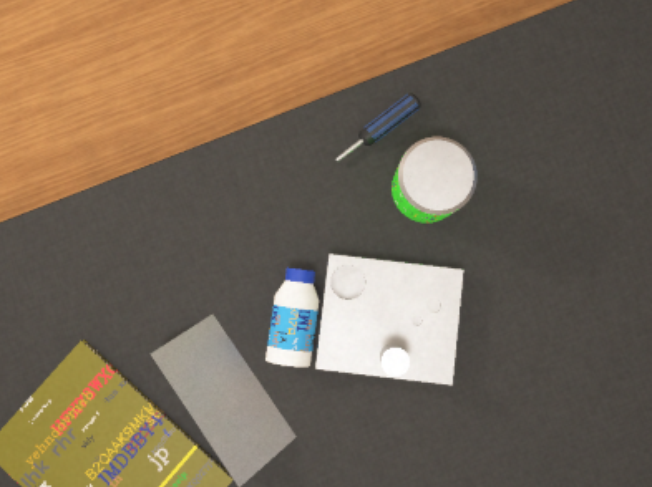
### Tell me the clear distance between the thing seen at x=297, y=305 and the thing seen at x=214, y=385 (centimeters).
2.7

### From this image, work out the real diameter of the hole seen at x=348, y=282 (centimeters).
3.6

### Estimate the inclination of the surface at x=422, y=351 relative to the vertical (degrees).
90

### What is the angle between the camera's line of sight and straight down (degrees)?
3

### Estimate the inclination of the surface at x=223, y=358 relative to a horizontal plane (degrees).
40

